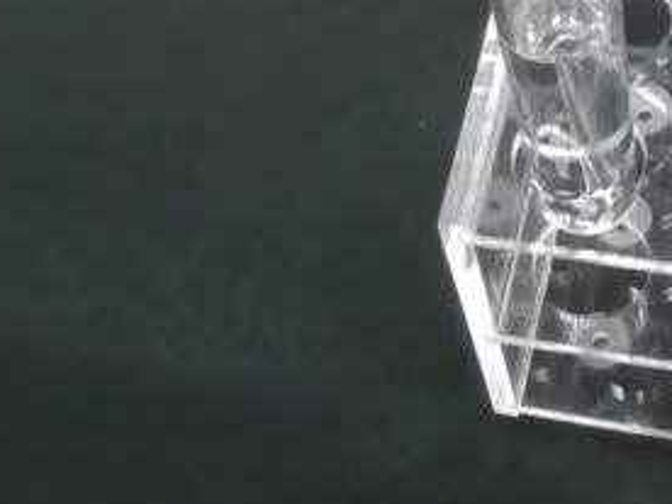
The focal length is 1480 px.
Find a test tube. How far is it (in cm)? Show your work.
Position in the image: (570, 81)
Endpoints: (510, 72), (623, 58)
Size in pixels = sqrt((623 - 510)^2 + (72 - 58)^2) = 114 px
Real size: about 1.7 cm
Depth = focal length * real size / size in pixels = 1480 * 1.7 / 114 = 22.1 cm
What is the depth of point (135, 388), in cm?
29.4
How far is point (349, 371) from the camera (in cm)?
28.6
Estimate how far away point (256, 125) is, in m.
0.318
